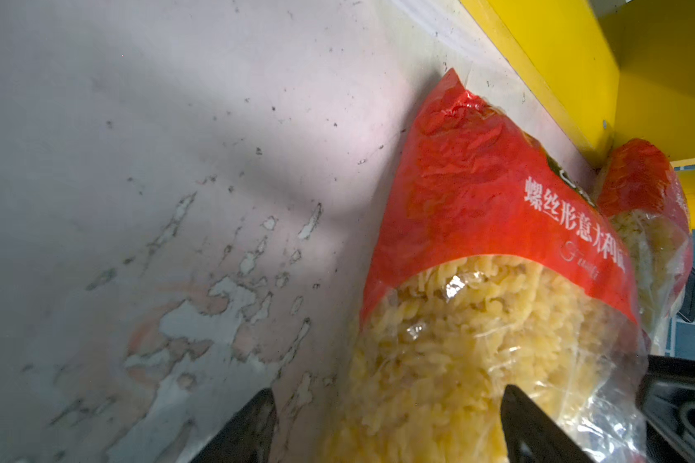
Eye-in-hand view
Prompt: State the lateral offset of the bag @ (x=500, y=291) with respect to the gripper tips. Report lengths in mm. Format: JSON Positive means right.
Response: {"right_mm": 43}

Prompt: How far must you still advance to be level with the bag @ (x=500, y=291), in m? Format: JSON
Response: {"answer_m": 0.022}

